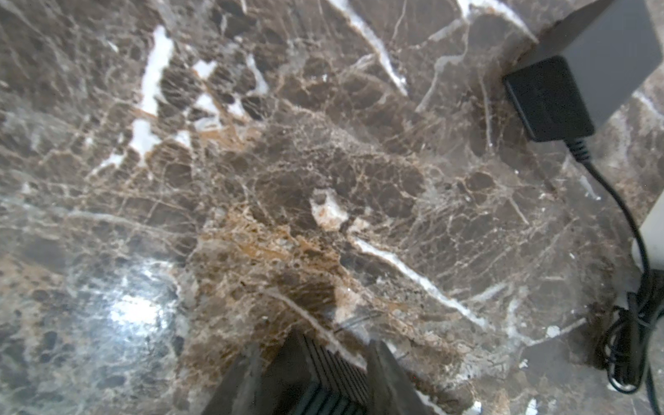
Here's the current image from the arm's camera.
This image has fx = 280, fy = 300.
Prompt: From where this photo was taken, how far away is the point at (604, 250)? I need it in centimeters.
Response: 16.4 centimeters

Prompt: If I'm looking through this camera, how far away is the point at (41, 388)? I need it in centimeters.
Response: 8.3 centimeters

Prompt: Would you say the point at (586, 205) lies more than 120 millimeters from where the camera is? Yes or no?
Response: yes

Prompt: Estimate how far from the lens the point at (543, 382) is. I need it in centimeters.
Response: 15.8 centimeters

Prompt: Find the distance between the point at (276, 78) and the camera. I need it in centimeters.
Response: 9.9 centimeters

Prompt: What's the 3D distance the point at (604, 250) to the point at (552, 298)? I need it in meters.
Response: 0.042 meters

